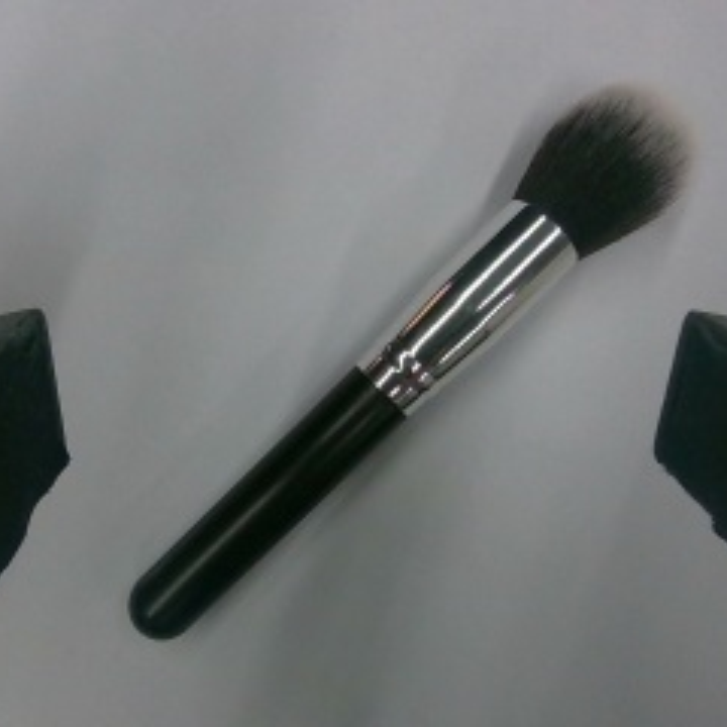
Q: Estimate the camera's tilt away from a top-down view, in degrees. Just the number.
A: 2
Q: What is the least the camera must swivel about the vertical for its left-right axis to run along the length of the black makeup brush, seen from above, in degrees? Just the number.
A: 45
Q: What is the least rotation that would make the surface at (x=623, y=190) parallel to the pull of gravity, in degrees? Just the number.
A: 62
